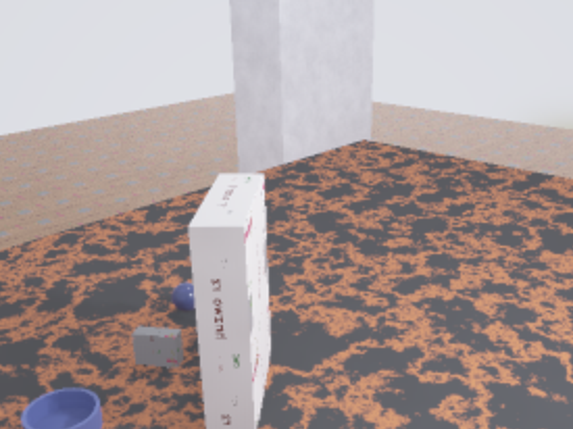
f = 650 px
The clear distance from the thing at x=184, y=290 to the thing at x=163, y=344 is 11.0 cm.
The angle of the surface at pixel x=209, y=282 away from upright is 0°.
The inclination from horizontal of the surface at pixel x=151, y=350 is 90°.
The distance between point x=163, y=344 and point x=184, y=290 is 14.2 cm.
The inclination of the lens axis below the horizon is 20°.
